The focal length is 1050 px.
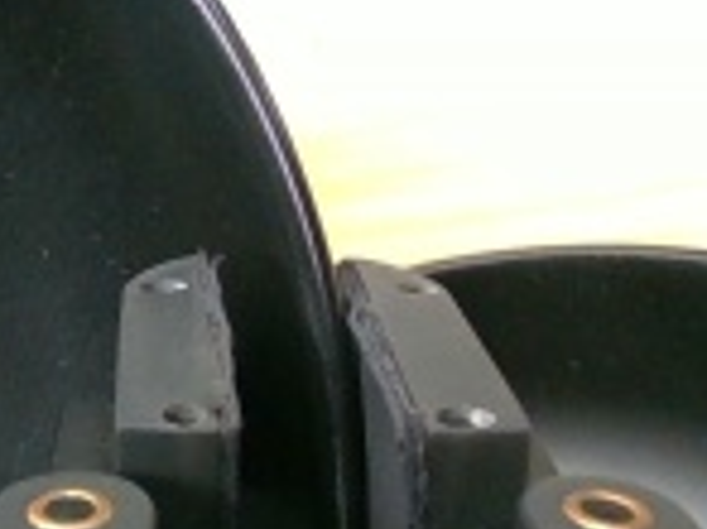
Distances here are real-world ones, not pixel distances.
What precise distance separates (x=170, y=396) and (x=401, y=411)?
1.7 cm

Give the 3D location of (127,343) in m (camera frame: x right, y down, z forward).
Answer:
(-0.019, 0.007, 0.085)

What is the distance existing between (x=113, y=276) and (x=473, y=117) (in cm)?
15.3

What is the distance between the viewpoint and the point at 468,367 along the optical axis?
0.274 feet

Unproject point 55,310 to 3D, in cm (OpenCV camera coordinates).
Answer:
(-4.3, 0.7, 14.7)

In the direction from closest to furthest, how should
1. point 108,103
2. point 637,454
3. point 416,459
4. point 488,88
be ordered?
point 416,459
point 108,103
point 637,454
point 488,88

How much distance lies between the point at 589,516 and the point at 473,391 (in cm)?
1.2

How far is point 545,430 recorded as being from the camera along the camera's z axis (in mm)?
183

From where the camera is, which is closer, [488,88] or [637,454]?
[637,454]

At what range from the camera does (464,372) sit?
0.271 ft

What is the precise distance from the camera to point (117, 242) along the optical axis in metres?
0.135

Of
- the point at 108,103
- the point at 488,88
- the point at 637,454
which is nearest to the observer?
the point at 108,103

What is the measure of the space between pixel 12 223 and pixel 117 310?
3.2 cm

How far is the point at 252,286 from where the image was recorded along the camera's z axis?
0.347ft

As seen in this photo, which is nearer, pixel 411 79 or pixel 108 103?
pixel 108 103

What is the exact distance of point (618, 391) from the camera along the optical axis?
0.591 feet

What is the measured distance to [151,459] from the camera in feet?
0.239

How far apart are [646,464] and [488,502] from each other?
0.108 meters

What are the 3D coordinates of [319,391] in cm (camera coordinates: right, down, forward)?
(-0.3, 1.1, 9.4)

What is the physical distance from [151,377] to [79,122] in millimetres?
71

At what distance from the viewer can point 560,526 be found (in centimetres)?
7.1

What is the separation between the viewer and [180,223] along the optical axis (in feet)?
0.399
